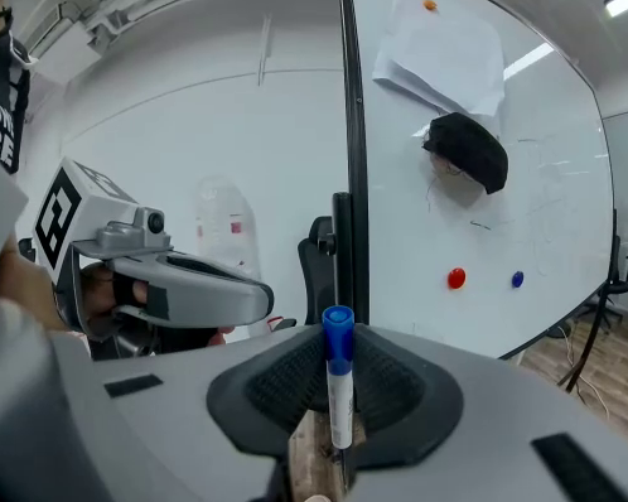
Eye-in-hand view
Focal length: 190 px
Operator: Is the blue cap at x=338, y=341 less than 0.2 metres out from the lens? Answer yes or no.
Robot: yes
